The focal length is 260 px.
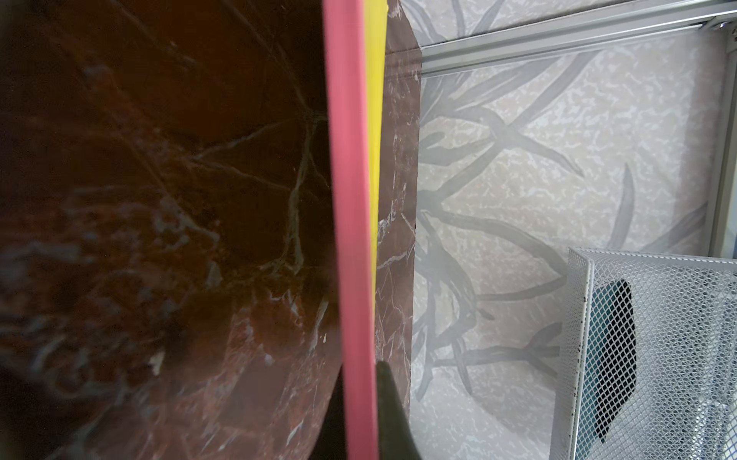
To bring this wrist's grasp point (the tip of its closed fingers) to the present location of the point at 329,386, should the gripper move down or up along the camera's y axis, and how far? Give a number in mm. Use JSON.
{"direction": "down", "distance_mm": 53}

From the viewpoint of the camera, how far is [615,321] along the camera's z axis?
31.4cm

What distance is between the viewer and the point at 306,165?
0.144m

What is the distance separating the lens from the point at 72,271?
0.063 meters

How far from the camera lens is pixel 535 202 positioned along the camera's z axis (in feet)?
1.312

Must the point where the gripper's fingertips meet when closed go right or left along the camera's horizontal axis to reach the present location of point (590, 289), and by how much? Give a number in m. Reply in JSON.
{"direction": "right", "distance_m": 0.243}

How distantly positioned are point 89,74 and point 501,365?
0.546 meters

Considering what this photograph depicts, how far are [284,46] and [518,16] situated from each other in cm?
38.2

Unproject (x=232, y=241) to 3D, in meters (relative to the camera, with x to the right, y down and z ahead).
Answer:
(-0.054, 0.005, 0.104)

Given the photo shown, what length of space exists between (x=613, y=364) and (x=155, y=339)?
18.05 inches

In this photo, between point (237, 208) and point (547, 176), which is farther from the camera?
point (547, 176)

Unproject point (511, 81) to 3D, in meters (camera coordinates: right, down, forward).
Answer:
(0.223, -0.214, 0.397)

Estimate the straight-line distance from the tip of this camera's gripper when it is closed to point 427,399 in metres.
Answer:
0.499

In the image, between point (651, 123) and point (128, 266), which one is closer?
point (128, 266)

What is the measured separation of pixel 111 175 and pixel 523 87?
48.2 cm

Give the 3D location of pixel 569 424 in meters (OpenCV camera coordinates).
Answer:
(0.238, 0.214, 0.301)

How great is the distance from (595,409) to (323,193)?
430 mm

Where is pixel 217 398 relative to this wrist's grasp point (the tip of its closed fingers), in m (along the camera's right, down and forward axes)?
(-0.059, 0.012, 0.007)

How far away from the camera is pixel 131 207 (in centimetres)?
7.3

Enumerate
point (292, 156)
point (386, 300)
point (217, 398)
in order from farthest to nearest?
point (386, 300)
point (292, 156)
point (217, 398)

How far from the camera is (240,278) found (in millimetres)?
109

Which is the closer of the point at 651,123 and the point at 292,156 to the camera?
the point at 292,156

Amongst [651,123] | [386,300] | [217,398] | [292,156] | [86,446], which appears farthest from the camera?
[651,123]

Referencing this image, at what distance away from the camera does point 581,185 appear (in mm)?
375

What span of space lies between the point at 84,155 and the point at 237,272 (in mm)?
57

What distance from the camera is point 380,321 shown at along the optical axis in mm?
269

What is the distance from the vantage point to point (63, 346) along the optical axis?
6.2cm
